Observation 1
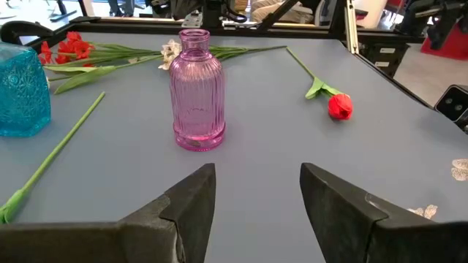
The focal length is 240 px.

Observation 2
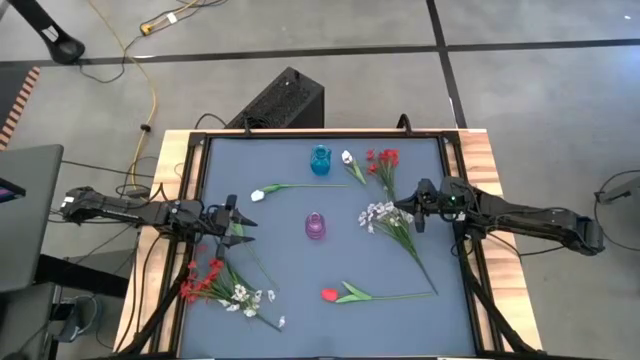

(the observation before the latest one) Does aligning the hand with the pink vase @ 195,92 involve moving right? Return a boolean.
false
